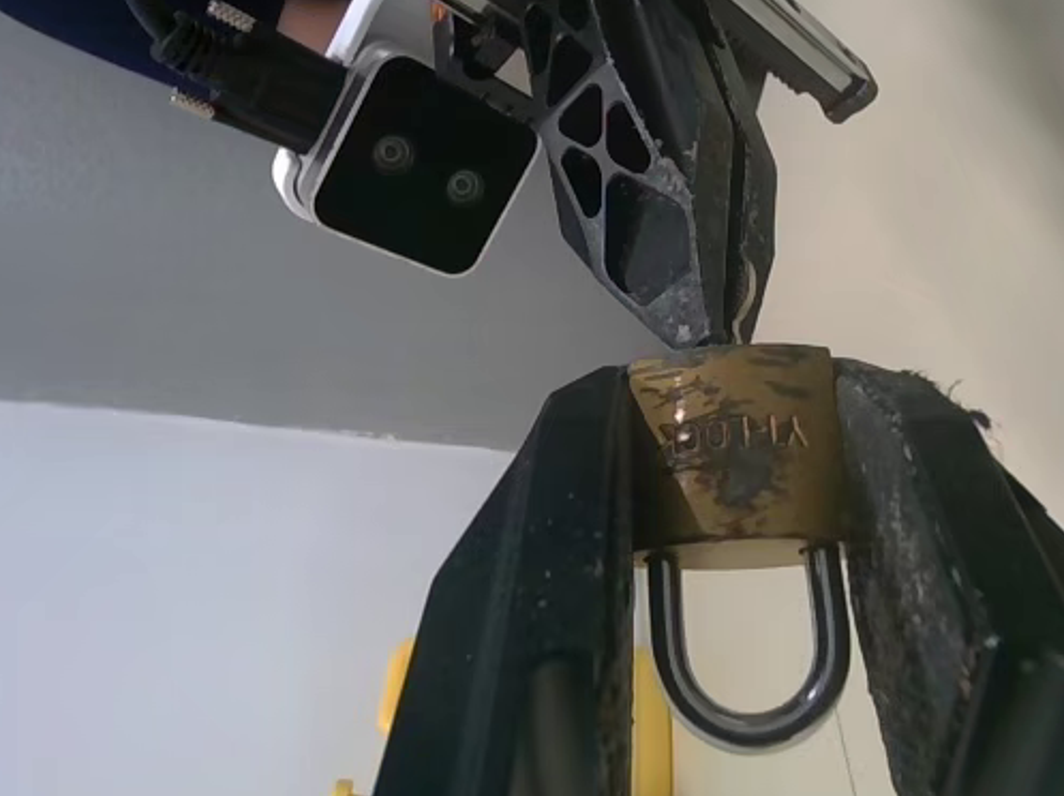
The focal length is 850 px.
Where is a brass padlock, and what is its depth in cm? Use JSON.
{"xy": [739, 482], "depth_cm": 8.7}
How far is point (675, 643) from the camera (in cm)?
8.6
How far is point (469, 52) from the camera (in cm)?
14.8
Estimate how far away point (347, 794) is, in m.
0.551
